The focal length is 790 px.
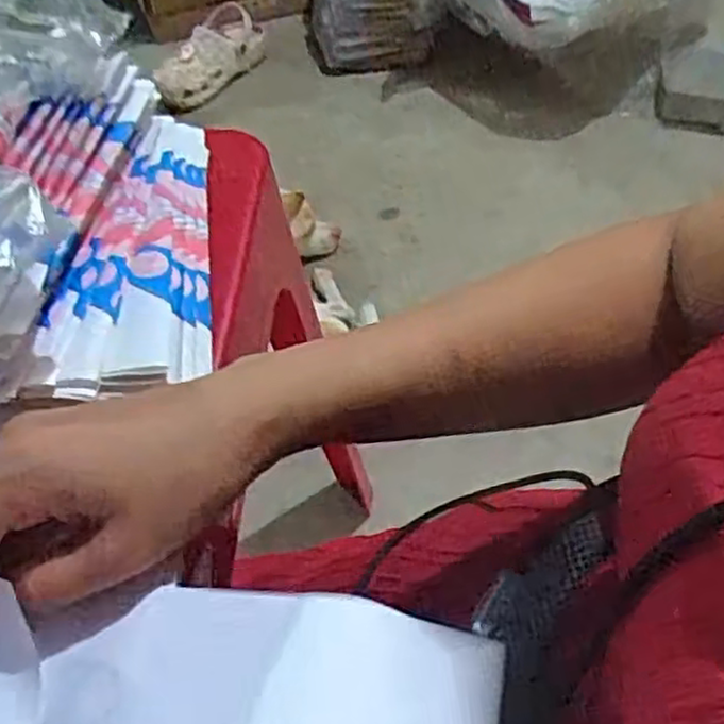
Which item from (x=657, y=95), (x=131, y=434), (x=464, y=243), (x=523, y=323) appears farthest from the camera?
(x=657, y=95)

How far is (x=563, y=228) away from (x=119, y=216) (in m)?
0.977

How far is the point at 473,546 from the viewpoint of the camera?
19.35 inches

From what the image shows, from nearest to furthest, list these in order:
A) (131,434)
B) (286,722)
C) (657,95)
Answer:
(286,722) → (131,434) → (657,95)

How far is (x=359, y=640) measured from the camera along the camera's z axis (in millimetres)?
269

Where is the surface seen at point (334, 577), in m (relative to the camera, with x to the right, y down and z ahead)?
(-0.019, 0.153, 0.554)

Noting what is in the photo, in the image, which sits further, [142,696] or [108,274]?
[108,274]

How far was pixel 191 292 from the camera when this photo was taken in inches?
16.25

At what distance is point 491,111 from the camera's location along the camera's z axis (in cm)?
135.8

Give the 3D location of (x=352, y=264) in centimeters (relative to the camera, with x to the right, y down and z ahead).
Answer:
(-1.3, -14.4, 119.3)

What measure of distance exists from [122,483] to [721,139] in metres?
1.301

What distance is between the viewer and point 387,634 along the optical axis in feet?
0.885

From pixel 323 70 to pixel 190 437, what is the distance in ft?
4.388

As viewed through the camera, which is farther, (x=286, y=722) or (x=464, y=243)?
(x=464, y=243)

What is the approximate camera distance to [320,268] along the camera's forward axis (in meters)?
1.146

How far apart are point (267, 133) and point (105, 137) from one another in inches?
43.22

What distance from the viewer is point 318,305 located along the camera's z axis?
3.516 feet

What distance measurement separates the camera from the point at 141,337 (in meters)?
0.375

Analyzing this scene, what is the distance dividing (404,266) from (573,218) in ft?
0.979

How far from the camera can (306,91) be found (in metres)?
1.506

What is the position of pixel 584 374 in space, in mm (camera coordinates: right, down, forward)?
(95, 6, 334)

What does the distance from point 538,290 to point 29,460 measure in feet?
0.696

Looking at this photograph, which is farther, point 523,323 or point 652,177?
point 652,177
